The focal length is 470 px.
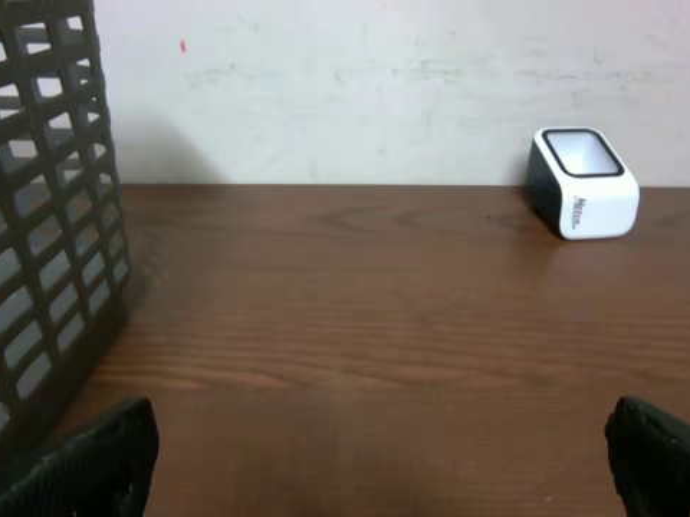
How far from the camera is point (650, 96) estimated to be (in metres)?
0.538

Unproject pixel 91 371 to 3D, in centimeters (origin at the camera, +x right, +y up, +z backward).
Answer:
(-17.5, -7.8, -33.5)

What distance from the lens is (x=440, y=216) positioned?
52.9 centimetres

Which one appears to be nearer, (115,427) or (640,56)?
(115,427)

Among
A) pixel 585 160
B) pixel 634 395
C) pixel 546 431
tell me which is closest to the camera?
pixel 546 431

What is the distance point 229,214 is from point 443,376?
12.73 inches

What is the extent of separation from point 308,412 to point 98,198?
0.637 feet

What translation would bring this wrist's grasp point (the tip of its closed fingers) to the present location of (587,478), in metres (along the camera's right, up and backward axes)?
(0.131, -0.091, -0.157)

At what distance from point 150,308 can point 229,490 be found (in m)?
0.190

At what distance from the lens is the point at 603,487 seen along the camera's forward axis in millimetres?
248

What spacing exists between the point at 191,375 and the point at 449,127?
41.1 cm

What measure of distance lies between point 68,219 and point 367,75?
0.367m

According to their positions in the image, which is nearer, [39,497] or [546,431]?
[39,497]

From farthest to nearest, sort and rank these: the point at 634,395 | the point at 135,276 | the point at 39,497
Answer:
the point at 135,276
the point at 634,395
the point at 39,497

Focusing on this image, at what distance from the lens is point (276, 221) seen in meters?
0.524

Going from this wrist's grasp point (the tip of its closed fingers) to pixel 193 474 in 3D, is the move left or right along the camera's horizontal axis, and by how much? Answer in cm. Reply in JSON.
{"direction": "left", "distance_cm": 9.0}

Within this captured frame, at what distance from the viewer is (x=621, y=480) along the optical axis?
0.087 m

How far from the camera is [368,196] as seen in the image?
1.894 feet

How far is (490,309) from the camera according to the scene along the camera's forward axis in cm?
38.3

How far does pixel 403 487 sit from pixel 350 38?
1.480 ft

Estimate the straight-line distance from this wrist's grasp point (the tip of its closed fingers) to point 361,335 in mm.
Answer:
268

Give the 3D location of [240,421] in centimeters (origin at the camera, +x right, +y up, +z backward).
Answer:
(-6.5, -10.2, -29.6)

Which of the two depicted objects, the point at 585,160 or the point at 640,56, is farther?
the point at 640,56

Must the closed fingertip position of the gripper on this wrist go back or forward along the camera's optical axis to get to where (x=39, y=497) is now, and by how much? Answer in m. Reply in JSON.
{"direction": "back", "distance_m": 0.028}

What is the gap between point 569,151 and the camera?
0.484 metres

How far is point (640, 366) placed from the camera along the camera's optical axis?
323 mm

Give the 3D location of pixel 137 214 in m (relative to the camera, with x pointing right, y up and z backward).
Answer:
(-0.233, 0.050, -0.543)
